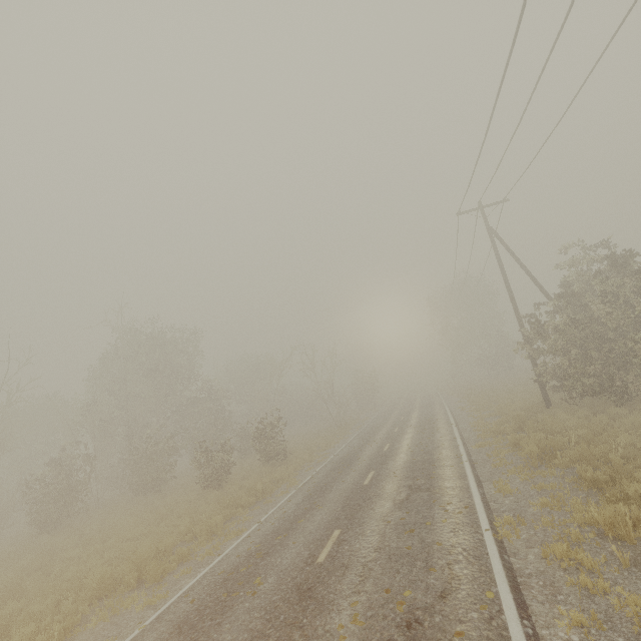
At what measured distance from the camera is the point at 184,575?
9.10m

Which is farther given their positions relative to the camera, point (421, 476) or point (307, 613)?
point (421, 476)

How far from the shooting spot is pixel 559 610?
457cm

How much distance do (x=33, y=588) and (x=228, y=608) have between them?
9319mm

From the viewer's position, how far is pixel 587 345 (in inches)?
553

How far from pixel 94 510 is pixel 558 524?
28034mm

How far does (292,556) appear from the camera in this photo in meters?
7.84

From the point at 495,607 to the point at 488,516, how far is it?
3.07 meters

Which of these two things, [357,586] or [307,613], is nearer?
[307,613]

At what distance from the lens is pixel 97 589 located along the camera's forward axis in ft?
30.1

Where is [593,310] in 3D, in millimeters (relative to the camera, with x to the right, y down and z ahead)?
(11922, -416, 14000)

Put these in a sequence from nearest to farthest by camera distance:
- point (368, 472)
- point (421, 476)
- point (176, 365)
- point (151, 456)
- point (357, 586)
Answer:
point (357, 586) → point (421, 476) → point (368, 472) → point (151, 456) → point (176, 365)

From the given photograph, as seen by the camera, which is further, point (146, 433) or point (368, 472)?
point (146, 433)

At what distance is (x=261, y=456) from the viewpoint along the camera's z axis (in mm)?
20781

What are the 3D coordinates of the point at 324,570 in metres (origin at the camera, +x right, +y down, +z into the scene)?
(0.07, 5.32, 6.82)

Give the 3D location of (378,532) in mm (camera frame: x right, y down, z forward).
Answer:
(1418, 5215, 7891)

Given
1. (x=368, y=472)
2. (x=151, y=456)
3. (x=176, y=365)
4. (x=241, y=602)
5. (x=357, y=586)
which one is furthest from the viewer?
(x=176, y=365)

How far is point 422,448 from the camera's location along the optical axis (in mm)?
15047

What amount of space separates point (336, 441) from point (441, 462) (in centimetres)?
1476

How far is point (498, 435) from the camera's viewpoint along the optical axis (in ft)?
47.9

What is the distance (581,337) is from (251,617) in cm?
1588

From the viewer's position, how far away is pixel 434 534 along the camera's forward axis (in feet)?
23.6

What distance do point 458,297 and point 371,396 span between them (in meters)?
18.3
